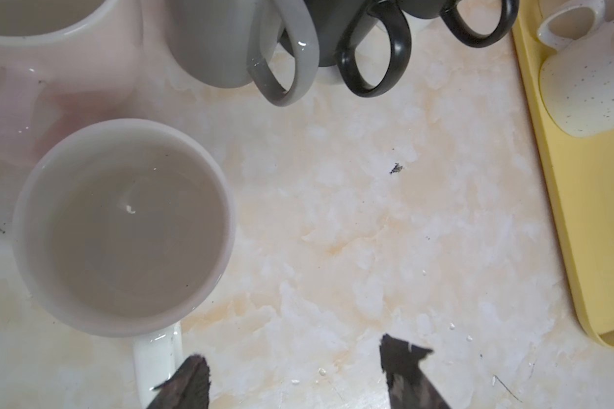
From the wrist cam's viewpoint, getting the tool on the handle at (385, 12) means going up.
The Euclidean distance from the gripper fingertips to the mug at (123, 208) is 0.163 meters.
Measured against the claw, the handle at (385, 12) lies right.
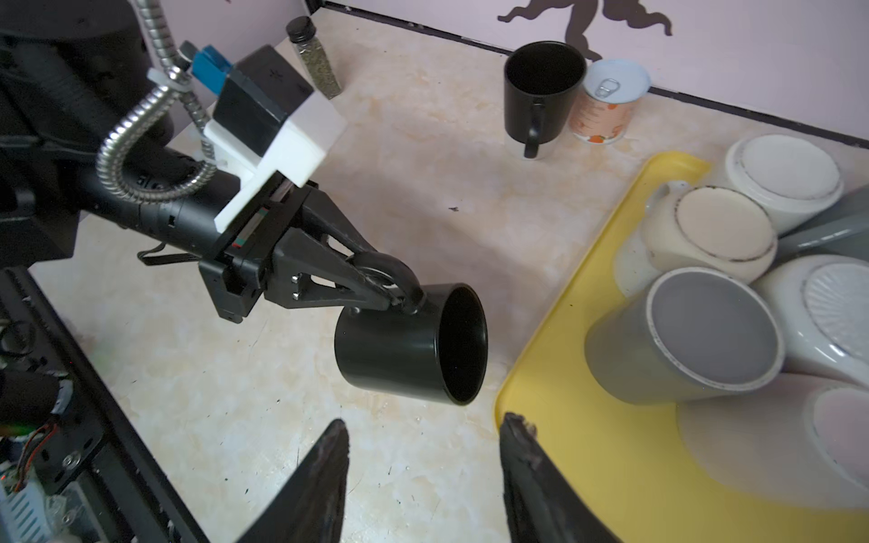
From the wrist cam's viewpoint, getting the tool on the yellow tray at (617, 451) means going down.
The Euclidean distance from the gripper fingertips to the cream mug at (707, 227) is 0.278 meters.
Measured against the claw, the black mug at (544, 69) lies right.
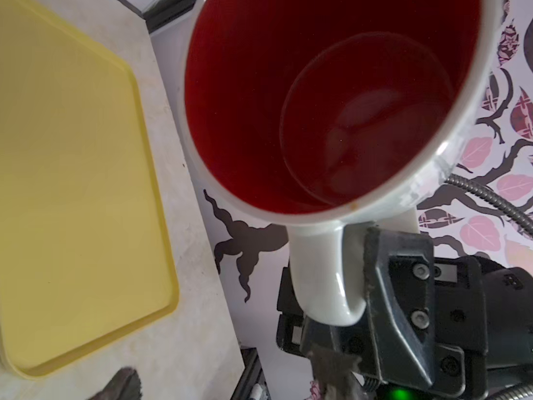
The Euclidean distance from the gripper fingertips to the yellow tray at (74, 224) is 0.318 meters.
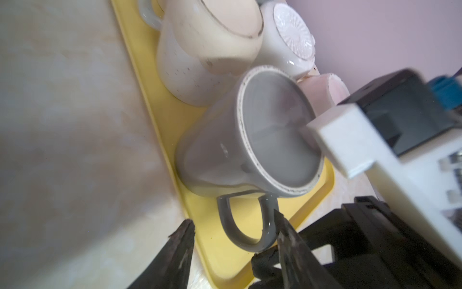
The Euclidean distance from the gripper fingertips to the mug at (249, 152) is 0.048 meters.
